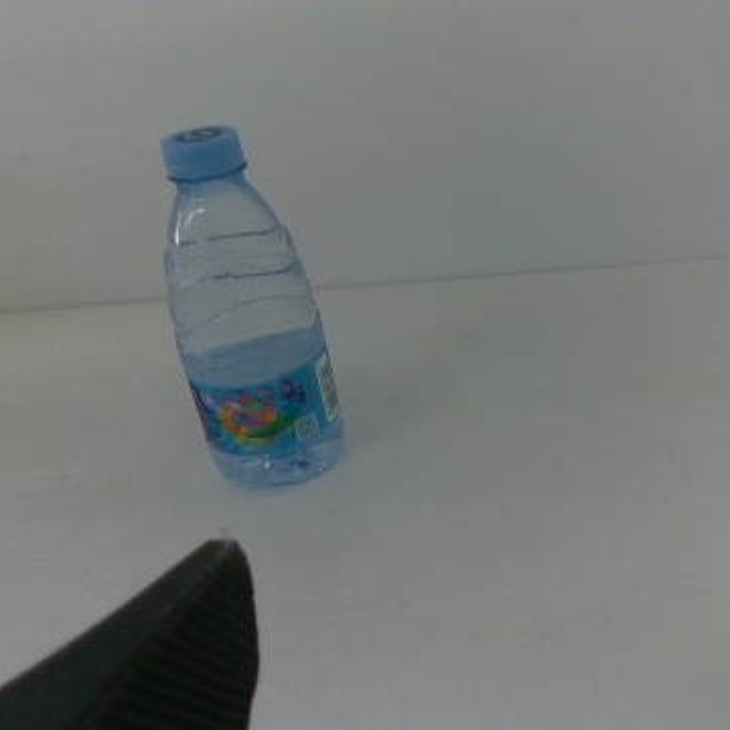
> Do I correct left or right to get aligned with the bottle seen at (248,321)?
left
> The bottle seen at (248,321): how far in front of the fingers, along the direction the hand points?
29.1 cm
